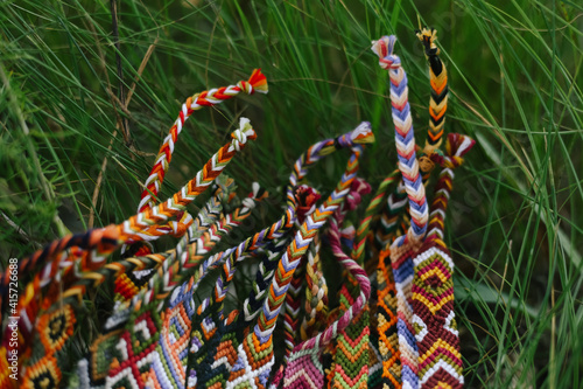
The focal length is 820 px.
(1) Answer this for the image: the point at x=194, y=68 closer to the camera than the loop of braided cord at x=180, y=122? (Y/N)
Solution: N
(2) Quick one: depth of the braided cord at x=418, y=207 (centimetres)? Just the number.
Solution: 32.2
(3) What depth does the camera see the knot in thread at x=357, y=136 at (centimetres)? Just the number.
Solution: 33.4
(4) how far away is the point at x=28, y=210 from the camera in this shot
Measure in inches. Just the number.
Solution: 11.7
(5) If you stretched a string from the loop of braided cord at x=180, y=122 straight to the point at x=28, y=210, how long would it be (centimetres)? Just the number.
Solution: 6.8
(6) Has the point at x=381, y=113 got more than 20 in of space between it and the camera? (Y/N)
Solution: N
